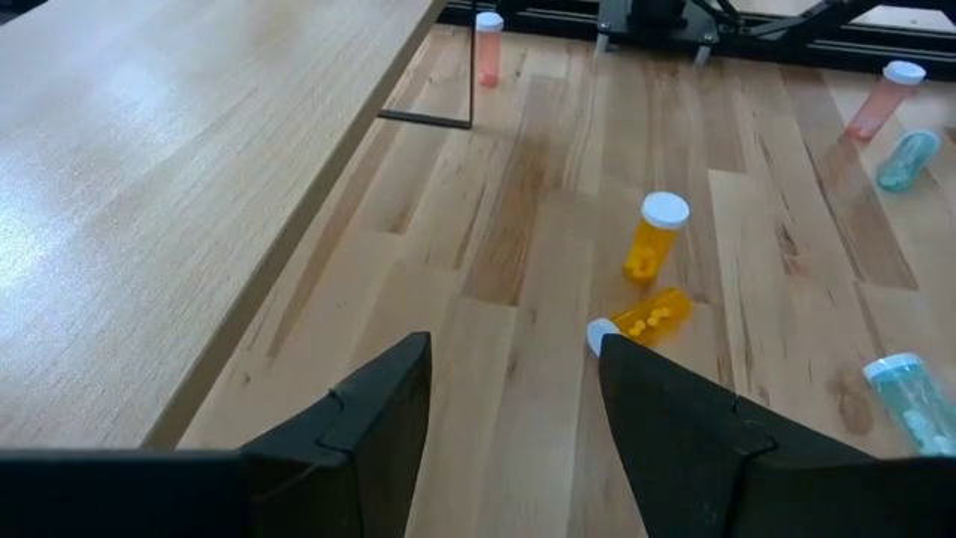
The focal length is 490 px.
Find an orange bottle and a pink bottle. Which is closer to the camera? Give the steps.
Orange bottle: pixel (665, 209), depth ~ 28.8 cm
Pink bottle: pixel (904, 73), depth ~ 39.6 cm
Compare the depths: 28.8 < 39.6
Answer: orange bottle
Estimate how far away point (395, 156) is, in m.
0.415
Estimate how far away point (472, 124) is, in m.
0.446
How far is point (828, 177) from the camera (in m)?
0.406
